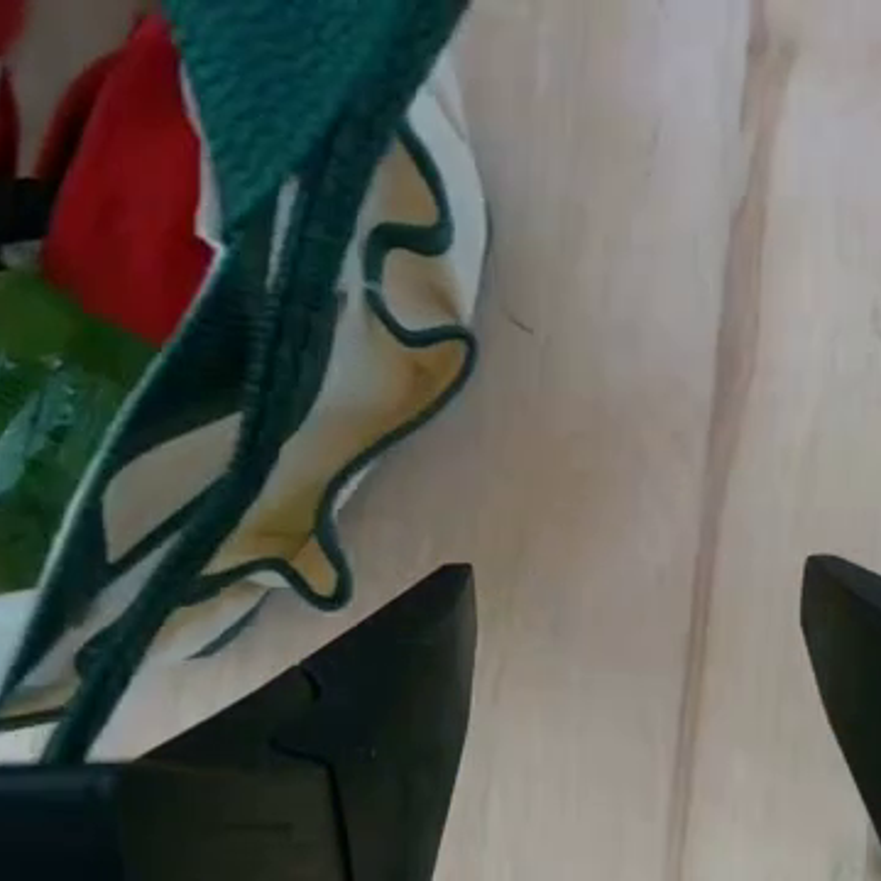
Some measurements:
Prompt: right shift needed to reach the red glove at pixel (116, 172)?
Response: No

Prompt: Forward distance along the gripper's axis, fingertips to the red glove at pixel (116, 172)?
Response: Approx. 5.8 cm.

